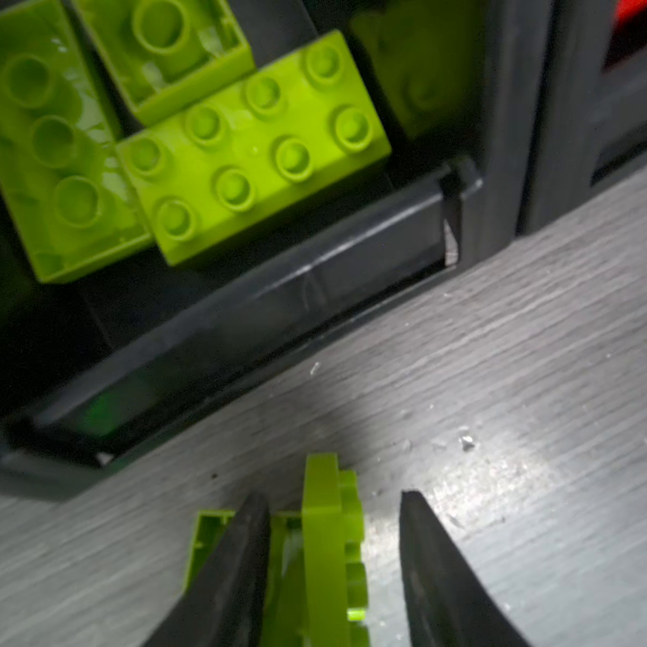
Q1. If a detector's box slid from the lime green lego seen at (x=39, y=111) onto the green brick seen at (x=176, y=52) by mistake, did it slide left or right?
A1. right

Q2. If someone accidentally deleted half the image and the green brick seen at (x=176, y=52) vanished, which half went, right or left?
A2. left

